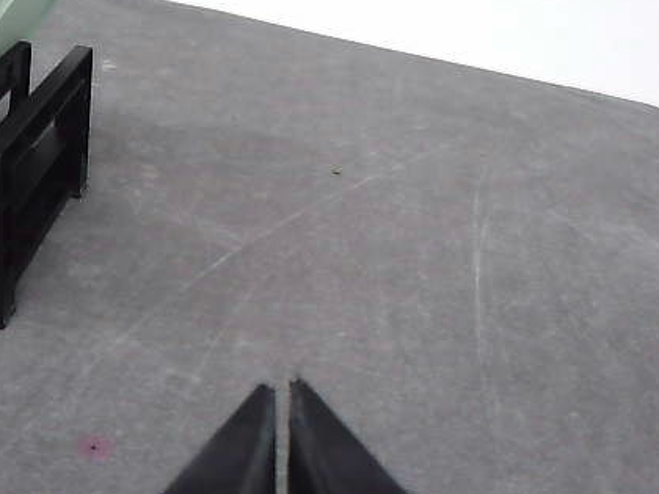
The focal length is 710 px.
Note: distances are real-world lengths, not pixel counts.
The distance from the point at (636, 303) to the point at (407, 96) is 28 cm.
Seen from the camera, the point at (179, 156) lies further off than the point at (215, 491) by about 35 cm.
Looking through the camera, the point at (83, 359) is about 28 cm away.
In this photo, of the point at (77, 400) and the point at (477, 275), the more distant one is the point at (477, 275).
